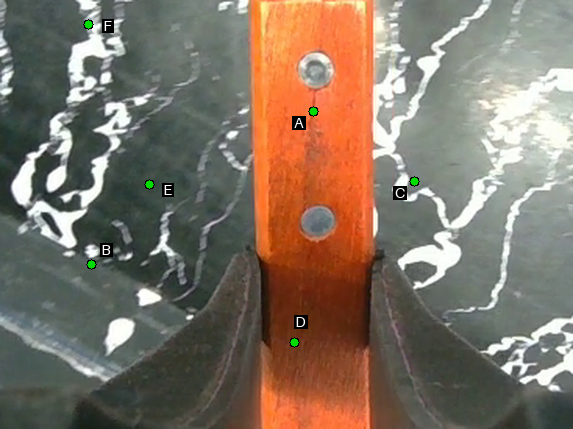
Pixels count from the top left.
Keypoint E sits 33.1 centimeters from the camera.
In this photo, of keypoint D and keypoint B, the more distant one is keypoint B.
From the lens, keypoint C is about 29.9 centimeters away.
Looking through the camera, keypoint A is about 12.6 centimeters away.
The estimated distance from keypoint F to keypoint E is 7.9 centimeters.
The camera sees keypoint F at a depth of 29.7 centimeters.
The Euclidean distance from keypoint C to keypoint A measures 18.1 centimeters.
